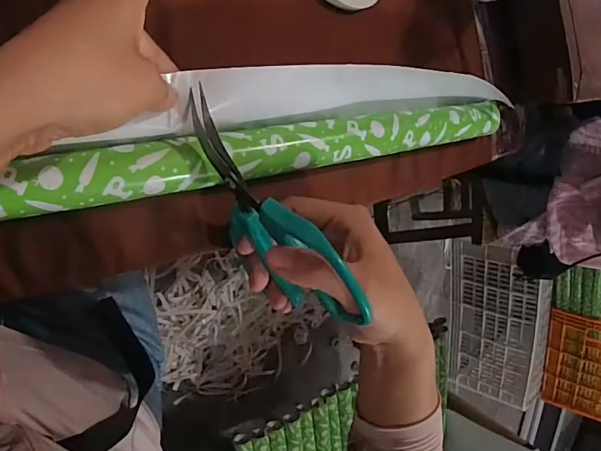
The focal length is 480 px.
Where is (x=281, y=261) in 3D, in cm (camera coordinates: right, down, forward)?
(-0.9, 1.8, 24.3)

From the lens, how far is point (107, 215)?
0.814ft

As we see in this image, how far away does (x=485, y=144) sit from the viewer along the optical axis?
0.45 meters

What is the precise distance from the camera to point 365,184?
14.45 inches

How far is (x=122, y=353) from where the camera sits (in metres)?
0.41

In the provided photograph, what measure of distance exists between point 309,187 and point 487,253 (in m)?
1.44

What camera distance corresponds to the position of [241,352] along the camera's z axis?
1.22 meters

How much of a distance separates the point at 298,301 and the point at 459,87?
0.702 feet

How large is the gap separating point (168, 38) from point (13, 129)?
14.7 cm

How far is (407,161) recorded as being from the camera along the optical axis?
1.268ft

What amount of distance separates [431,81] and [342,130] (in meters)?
0.10

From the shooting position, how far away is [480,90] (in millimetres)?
379

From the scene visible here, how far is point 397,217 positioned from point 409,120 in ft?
4.01

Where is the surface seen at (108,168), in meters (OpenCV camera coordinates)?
(-0.095, -0.028, 0.223)

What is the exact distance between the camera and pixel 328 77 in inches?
11.80

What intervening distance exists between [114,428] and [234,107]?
265 mm

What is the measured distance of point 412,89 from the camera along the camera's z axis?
1.130ft

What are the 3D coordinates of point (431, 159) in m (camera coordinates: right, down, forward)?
(0.117, -0.053, 0.406)
